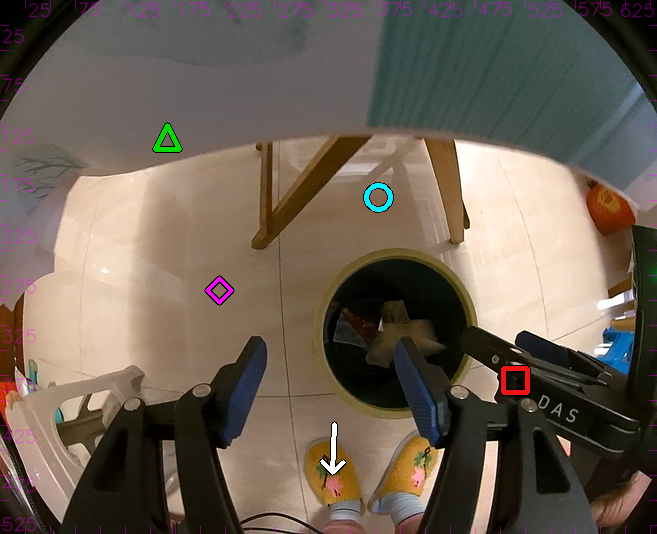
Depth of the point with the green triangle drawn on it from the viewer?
~0.06 m

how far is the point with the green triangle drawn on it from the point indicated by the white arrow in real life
~0.59 m

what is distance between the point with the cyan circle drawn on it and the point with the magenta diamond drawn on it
~0.47 m

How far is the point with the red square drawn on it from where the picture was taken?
~0.08 m

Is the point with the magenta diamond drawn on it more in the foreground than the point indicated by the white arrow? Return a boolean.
False

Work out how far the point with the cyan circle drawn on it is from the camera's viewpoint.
~0.64 m

